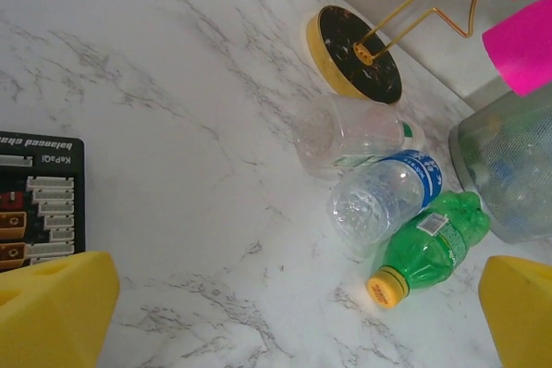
> If you read the photo like a line of Hebrew text, does the blue-labelled bottle @ (393, 193) come after or before the middle?
(a) after (b) before
(b)
> If you kept only the pixel columns with index above width / 2, would the green bottle @ (430, 240) still be visible?
(a) no (b) yes
(b)
